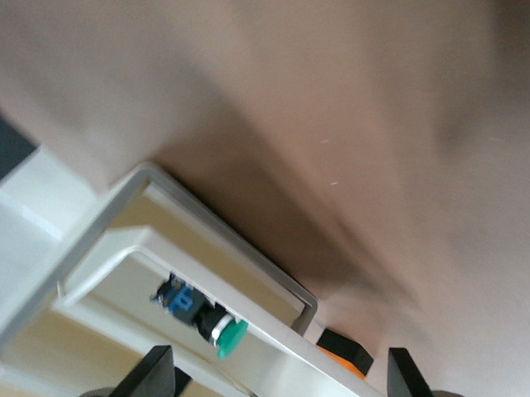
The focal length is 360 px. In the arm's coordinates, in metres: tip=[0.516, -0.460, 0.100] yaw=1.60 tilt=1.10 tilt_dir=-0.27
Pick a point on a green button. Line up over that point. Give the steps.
Green button: pixel (234, 330)
Spot straight below the gripper: (378, 190)
Error right in the picture ≈ -0.061 m
Error up in the picture ≈ -0.128 m
Picture right, in the arm's axes = (cos(yaw), sin(yaw)) = (cos(1.60), sin(1.60)) = (-0.029, 1.000)
Picture up, in the arm's axes = (-sin(yaw), cos(yaw)) = (-1.000, -0.029)
Move = error right × picture right + error up × picture up = -0.061 × (-0.029, 1.000) + (-0.128) × (-1.000, -0.029) = (0.130, -0.057) m
Target = tip + move = (0.516, -0.460) + (0.130, -0.057) = (0.646, -0.517) m
Distance to move = √(0.130² + (-0.057)²) = 0.142 m
Lined up before moving (within 0.02 m)? 0.142 ≥ 0.02, so no
